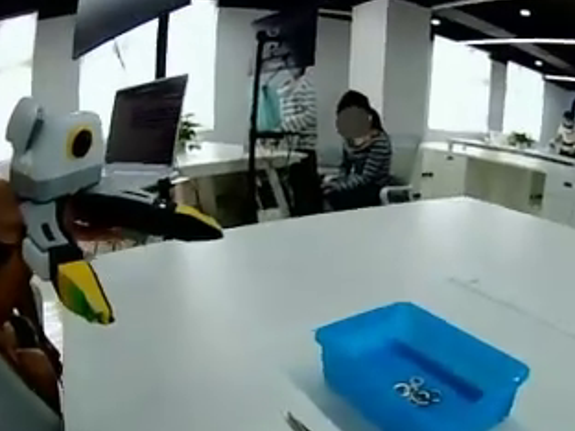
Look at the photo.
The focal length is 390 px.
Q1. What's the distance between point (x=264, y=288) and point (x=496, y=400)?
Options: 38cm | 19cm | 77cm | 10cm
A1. 38cm

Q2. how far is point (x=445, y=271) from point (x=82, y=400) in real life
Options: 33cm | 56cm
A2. 56cm

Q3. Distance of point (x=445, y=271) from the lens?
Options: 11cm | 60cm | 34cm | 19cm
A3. 60cm

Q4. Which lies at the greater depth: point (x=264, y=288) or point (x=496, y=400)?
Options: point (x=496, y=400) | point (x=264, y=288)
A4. point (x=264, y=288)

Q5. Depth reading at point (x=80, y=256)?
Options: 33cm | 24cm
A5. 24cm

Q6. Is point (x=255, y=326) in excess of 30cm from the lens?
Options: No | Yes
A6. Yes

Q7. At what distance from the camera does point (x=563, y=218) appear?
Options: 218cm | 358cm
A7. 218cm

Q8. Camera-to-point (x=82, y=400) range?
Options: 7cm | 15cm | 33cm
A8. 33cm

